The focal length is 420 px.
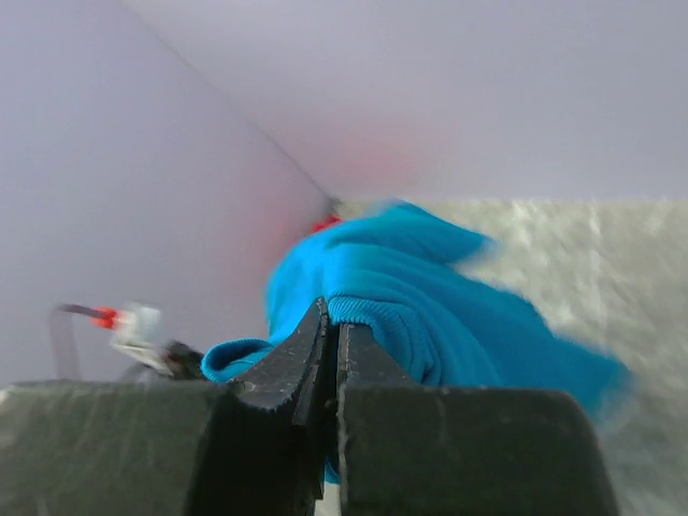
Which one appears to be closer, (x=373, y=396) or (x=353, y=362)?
(x=373, y=396)

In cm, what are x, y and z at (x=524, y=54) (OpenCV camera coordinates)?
(19.4, -22.8, 47.4)

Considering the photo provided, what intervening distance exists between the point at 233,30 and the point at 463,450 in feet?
2.343

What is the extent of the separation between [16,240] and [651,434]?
85.4cm

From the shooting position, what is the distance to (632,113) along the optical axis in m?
0.488

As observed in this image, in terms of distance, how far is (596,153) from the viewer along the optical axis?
0.565 metres

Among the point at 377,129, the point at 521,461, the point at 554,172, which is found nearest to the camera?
the point at 521,461

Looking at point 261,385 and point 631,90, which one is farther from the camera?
point 631,90

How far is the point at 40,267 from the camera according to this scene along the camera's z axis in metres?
0.617

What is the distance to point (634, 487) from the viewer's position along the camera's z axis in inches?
18.13

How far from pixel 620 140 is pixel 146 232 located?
2.397 ft

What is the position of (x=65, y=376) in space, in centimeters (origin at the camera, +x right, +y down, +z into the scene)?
(-44.8, 18.8, 65.2)

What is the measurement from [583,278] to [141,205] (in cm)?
70.8

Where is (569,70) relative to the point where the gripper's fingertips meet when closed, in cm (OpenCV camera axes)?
(24.8, -22.7, 32.1)

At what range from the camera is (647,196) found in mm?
598

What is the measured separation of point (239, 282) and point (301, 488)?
2.739 ft

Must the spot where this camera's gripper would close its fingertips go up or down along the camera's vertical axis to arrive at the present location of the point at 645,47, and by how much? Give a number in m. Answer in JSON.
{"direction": "up", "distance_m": 0.225}

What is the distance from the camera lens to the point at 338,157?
84.2cm

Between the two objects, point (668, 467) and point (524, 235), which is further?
point (524, 235)

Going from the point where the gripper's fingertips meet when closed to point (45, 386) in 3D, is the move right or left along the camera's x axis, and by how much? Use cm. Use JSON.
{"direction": "left", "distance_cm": 2.0}

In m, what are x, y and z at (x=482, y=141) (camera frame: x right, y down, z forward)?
(0.194, -0.172, 0.632)

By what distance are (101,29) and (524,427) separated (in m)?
0.825

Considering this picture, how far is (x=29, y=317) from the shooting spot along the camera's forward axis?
611mm

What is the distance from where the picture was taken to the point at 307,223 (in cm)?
100.3

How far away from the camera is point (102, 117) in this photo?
66.2 cm

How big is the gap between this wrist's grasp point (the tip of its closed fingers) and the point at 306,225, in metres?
0.862

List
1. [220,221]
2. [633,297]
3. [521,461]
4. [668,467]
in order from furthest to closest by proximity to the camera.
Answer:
[220,221] > [633,297] > [668,467] > [521,461]
